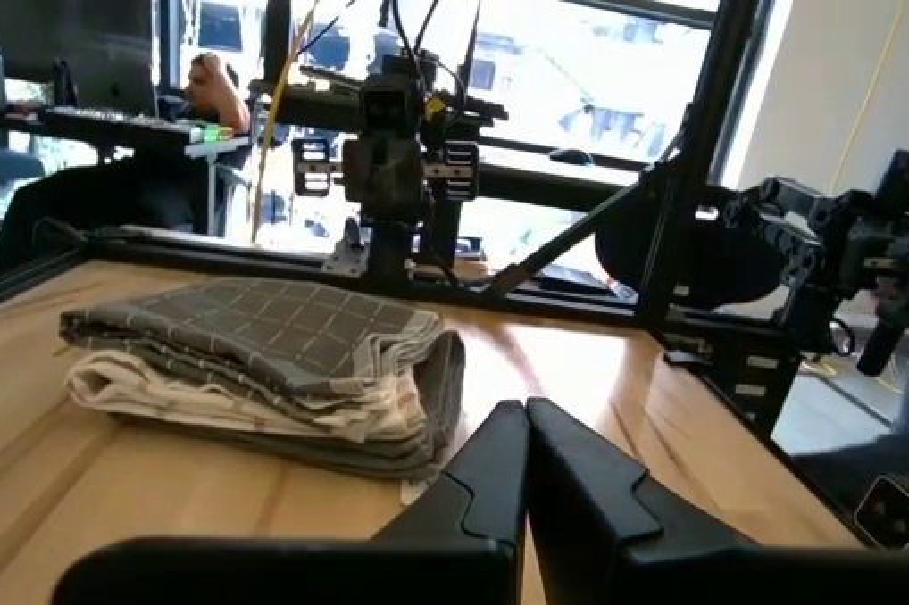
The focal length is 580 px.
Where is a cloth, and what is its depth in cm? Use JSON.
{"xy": [268, 363], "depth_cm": 39.6}
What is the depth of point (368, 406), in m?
0.39
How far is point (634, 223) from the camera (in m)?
0.85
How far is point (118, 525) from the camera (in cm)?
31.3
